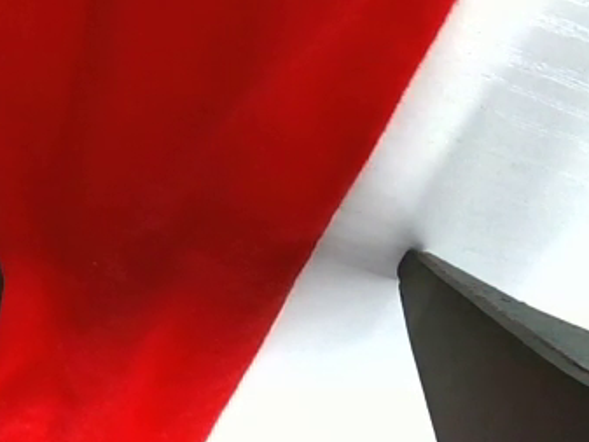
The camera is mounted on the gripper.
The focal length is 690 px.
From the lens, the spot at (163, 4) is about nine centimetres away.
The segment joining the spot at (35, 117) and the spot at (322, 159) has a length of five centimetres.
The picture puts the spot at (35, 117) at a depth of eleven centimetres.
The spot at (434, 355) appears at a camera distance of thirteen centimetres.
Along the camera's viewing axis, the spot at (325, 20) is ten centimetres out.
